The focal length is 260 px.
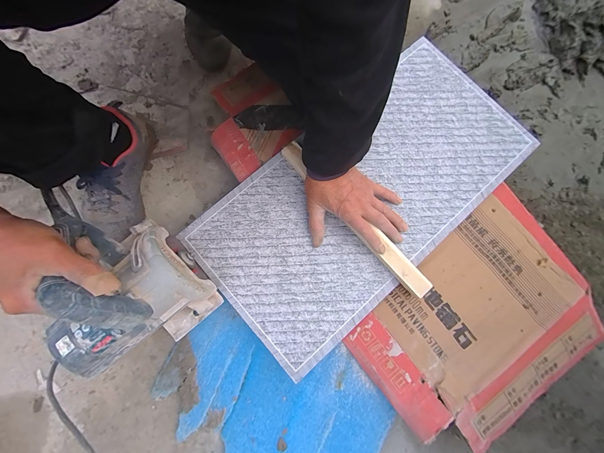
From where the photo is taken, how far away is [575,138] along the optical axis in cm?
57.0

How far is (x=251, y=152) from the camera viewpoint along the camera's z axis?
48.3 cm

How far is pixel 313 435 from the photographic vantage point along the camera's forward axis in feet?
1.38

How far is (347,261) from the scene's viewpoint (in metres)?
0.44

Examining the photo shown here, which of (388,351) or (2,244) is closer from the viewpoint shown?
(2,244)

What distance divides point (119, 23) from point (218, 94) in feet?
1.11

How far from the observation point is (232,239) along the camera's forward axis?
436 mm

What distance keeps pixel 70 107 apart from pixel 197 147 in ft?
0.76

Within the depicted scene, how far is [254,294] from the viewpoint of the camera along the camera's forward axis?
42.1cm

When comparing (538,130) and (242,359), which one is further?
(538,130)

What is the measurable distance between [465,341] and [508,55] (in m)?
0.63

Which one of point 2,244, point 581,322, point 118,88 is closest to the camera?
point 2,244

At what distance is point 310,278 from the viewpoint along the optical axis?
0.43 meters

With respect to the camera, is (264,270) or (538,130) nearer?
(264,270)

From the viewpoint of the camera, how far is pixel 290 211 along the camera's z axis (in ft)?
1.47

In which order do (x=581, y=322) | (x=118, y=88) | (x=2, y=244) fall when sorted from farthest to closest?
(x=118, y=88)
(x=581, y=322)
(x=2, y=244)

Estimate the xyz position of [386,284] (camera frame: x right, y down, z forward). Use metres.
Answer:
(0.139, 0.094, 0.431)

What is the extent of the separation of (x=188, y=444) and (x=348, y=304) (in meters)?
0.35

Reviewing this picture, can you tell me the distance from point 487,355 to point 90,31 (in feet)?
3.33

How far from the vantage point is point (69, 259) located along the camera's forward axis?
0.26 m

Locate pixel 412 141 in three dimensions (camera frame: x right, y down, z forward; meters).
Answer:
(0.200, -0.155, 0.478)

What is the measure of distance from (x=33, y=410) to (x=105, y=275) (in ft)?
1.26

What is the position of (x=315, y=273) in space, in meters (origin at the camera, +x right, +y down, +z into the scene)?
(0.021, 0.077, 0.430)
